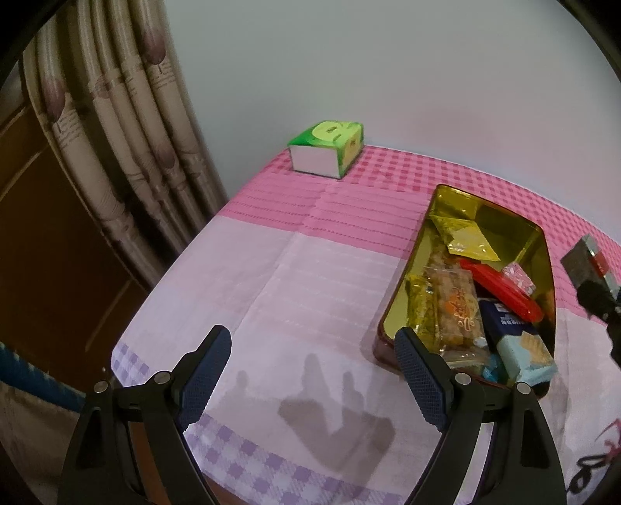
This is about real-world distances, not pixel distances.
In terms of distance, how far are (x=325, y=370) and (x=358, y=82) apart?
492 mm

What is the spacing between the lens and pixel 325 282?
258mm

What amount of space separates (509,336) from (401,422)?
0.12 m

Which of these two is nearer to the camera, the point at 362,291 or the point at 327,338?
the point at 327,338

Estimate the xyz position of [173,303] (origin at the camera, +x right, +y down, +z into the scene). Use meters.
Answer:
(-0.172, 0.050, 0.260)

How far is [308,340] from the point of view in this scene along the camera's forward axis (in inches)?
8.58

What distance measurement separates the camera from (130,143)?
45.3cm

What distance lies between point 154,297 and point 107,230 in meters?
0.43

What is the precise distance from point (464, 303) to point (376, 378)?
0.10 meters

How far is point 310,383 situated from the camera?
191mm

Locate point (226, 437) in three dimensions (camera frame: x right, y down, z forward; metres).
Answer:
(-0.074, 0.154, 0.159)

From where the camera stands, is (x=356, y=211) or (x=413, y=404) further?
(x=356, y=211)

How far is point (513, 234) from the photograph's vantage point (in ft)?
0.81

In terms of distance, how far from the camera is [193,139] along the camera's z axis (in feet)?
2.06

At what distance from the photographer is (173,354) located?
0.708 feet

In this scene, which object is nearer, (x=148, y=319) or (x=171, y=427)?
(x=171, y=427)

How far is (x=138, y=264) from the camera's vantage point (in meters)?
0.60
